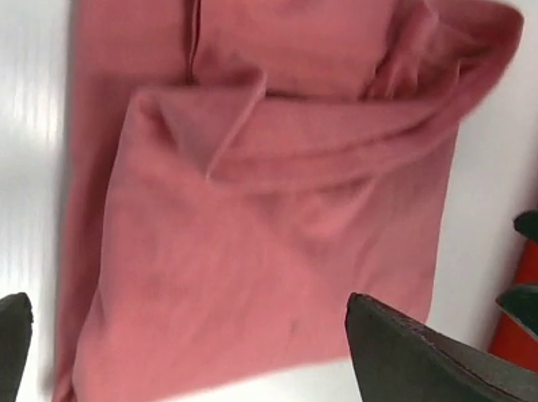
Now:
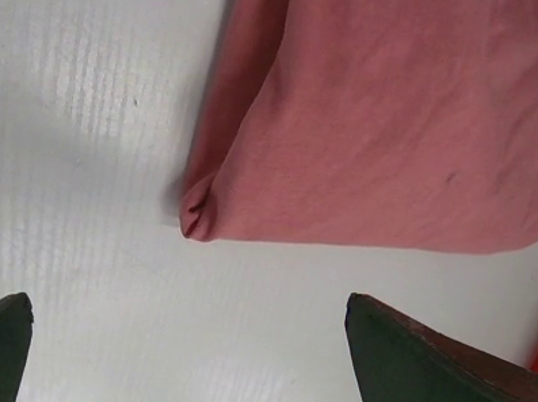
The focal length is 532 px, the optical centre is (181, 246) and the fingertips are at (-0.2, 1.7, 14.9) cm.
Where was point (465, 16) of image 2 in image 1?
[265, 216]
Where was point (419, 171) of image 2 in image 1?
[259, 331]
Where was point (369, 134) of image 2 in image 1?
[195, 324]
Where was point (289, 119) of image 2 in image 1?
[116, 337]
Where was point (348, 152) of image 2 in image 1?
[180, 341]
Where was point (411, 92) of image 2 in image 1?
[227, 284]
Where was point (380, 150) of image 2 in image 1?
[210, 332]
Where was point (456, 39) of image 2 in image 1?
[261, 233]
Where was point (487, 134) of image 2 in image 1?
[318, 288]
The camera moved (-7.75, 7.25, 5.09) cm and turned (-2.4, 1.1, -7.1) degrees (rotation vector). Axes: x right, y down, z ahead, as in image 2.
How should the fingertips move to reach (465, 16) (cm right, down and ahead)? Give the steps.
Same point in image 1: (265, 216)
Lens distortion: small
Corrected for the turn = (265, 216) rotated by (2.4, -1.1, 7.1) degrees = (259, 204)
Shift in x = 259 − 465 = -206 px
Pixels from centre = 259 − 181 = 78 px
Depth = (focal length × move right − pixels from centre × move ahead) / shift = (532 × (-7.75) − 78 × 5.09) / (-206) = (-4123 − 397.02) / (-206) = -4520.02 / (-206) = 21.9 cm
Right of the camera ≈ 12.0 cm
Down from the camera ≈ -9.7 cm
From the fingertips = (right, down, depth) − fingertips = (12.0, -9.7, 21.9) − (-0.2, 1.7, 14.9) = (12.2, -11.4, 7.0) cm
Would the fingertips close on that exact spot? no
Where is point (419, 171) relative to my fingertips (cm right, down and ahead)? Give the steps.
Same point in image 1: (259, 331)
Lens distortion: small
Corrected for the turn = (259, 331) rotated by (2.4, -1.1, 7.1) degrees = (239, 316)
Shift in x = 239 − 419 = -180 px
Pixels from centre = 239 − 181 = 58 px
Depth = (focal length × move right − pixels from centre × move ahead) / shift = (532 × (-7.75) − 58 × 5.09) / (-180) = (-4123 − 295.22) / (-180) = -4418.22 / (-180) = 24.5 cm
Right of the camera ≈ 11.2 cm
Down from the camera ≈ -3.5 cm
From the fingertips = (right, down, depth) − fingertips = (11.2, -3.5, 24.5) − (-0.2, 1.7, 14.9) = (11.4, -5.2, 9.6) cm
Would the fingertips close on that exact spot? no
